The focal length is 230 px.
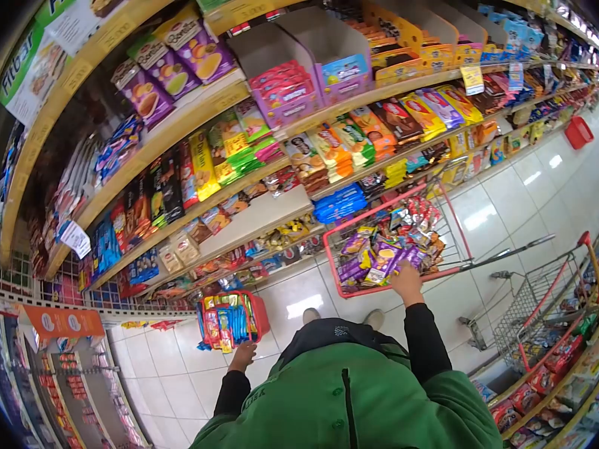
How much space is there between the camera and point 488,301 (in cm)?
84.9

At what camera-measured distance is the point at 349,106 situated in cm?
39.7

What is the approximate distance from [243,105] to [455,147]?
801 millimetres

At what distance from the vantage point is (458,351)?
0.839m

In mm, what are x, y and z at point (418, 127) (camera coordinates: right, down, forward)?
(303, -251, 497)

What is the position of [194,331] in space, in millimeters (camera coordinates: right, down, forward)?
(-664, 664, 1223)

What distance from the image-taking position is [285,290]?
126.0 centimetres

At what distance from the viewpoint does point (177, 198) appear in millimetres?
444

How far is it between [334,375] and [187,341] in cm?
136.5

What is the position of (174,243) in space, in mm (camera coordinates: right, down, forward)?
(-435, 64, 716)

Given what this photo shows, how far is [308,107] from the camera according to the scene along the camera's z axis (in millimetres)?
376

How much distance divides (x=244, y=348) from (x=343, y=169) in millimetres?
519

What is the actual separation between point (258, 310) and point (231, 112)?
91.6 centimetres

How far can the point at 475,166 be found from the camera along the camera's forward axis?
0.891m

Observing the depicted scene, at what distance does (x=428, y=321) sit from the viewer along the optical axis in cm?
37.9

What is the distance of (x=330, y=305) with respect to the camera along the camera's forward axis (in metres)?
1.172

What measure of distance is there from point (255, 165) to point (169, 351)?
1519mm

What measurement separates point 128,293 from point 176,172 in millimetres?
609
